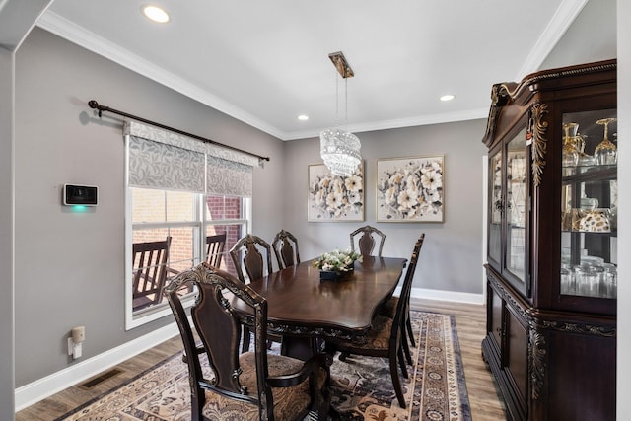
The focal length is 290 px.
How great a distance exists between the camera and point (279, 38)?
7.88 ft

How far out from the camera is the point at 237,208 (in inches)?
169

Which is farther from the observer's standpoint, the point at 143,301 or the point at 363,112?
the point at 363,112

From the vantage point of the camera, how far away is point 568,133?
1.42 meters

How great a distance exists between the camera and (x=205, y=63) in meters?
2.80

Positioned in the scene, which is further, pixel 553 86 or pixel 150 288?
pixel 150 288

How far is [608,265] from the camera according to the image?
136cm

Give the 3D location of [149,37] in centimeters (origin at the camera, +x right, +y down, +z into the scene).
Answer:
(-135, -140, 239)

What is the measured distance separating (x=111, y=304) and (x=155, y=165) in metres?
1.32

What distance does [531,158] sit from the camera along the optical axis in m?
1.49

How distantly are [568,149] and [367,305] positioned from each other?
1320 mm

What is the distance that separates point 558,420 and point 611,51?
191 cm

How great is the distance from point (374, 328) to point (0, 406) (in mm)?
1972

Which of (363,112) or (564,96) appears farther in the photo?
(363,112)

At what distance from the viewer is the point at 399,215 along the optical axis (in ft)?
14.7

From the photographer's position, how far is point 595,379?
132 centimetres

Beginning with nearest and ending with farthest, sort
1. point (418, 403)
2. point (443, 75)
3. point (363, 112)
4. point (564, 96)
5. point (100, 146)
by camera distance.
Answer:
point (564, 96) < point (418, 403) < point (100, 146) < point (443, 75) < point (363, 112)

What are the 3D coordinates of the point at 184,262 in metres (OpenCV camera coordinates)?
(-1.50, 0.60, 3.38)

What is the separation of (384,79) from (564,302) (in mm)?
2554

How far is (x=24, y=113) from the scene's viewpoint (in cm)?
201

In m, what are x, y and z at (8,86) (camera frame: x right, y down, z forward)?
(-1.37, -0.55, 1.31)

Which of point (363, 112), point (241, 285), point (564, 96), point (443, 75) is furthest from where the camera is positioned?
point (363, 112)

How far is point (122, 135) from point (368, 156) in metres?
3.33
